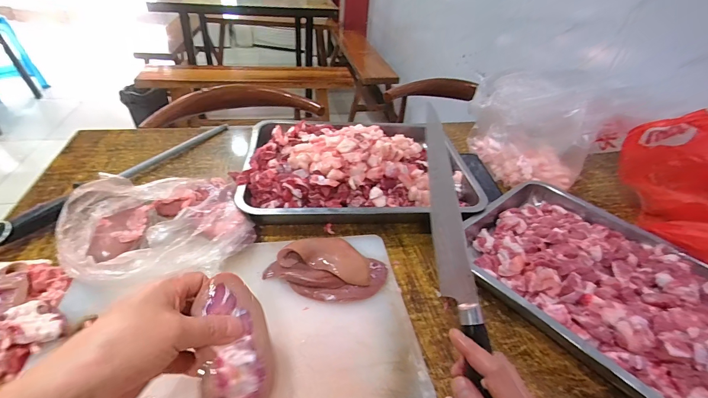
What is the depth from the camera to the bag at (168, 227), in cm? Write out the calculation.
Edge pixels: (55, 227), (254, 227)
Physical size parallel to the image plane: about 25.7 cm
Size in pixels = 254 - 55 = 199 px
Focal length: about 340 px
Distance = focal length * physical size / size in pixels = 340 * 25.7 / 199 = 43.9 cm
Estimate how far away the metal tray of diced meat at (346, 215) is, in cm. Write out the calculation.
Edge pixels: (234, 194), (485, 194)
Physical size parallel to the image plane: about 42.8 cm
Size in pixels = 485 - 234 = 251 px
Distance = focal length * physical size / size in pixels = 340 * 42.8 / 251 = 58.0 cm
